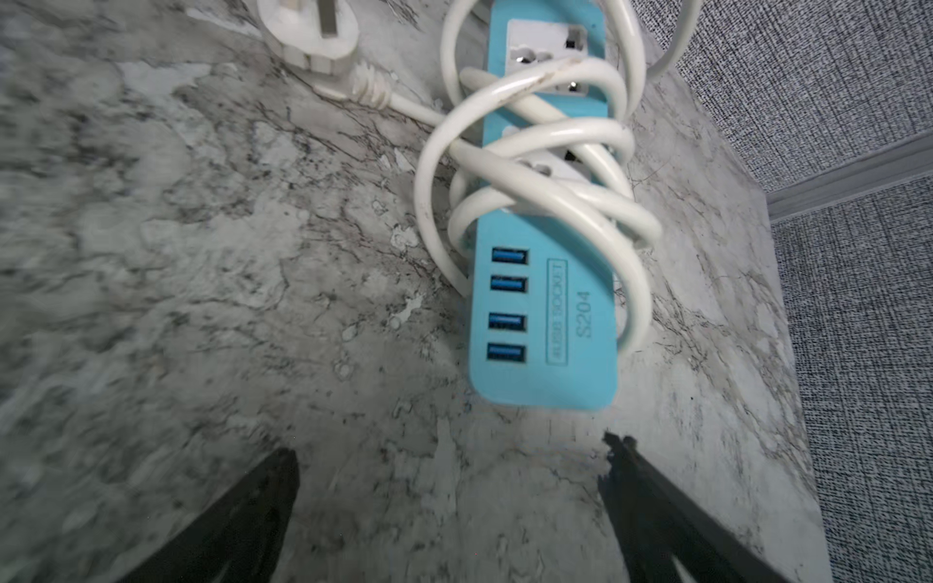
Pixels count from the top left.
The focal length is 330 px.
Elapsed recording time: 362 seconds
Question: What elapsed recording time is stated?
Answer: The stated elapsed recording time is 362 seconds.

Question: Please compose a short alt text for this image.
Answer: A blue power strip wrapped in its white cable lies on a marble-patterned surface in front of a gripper.

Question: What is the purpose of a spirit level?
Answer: A spirit level is used to check whether a surface is perfectly horizontal or vertical.

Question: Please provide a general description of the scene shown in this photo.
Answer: A light blue and white power strip with four USB ports lies on a grey marble-patterned surface, with a thick white cable looped around it. A white plug rests nearby, and a textured grey surface is visible on the right. Two dark, blurred gripper fingers appear at the bottom edge.

Question: Say whether the USB power strip at (545, 324) is left of the gripper.
Answer: no

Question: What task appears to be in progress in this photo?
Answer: Possibly reaching for a cable-wrapped power strip

